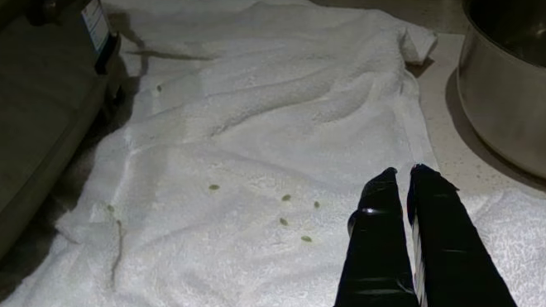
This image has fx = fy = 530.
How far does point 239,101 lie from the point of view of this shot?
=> It's roughly 53.4 centimeters from the lens.
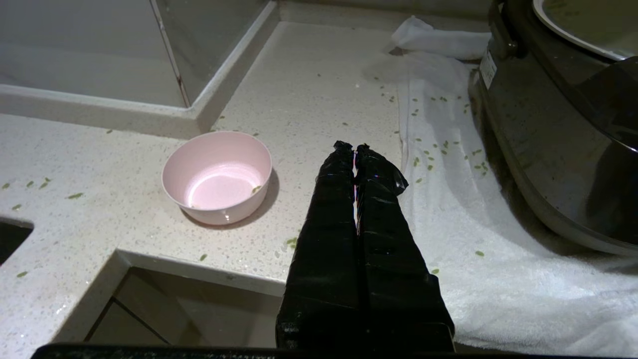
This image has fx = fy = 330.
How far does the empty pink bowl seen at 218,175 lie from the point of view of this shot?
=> It's roughly 41.4 centimeters from the lens.
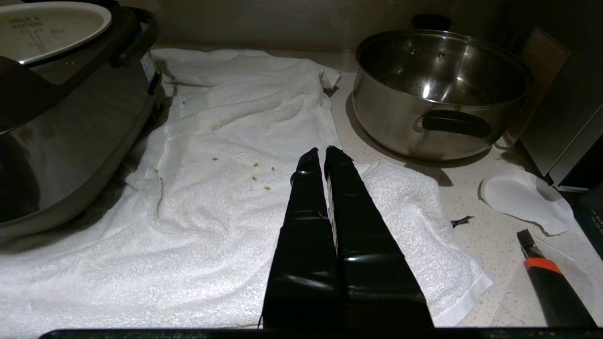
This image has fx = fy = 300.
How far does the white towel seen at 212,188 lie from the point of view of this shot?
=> It's roughly 40.0 centimeters from the lens.
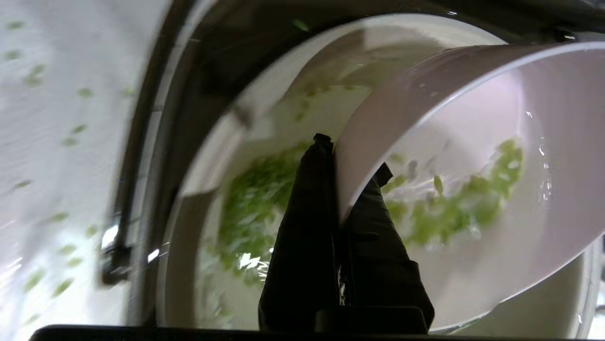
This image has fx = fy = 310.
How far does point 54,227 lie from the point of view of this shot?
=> It's roughly 25.0 centimeters from the lens.
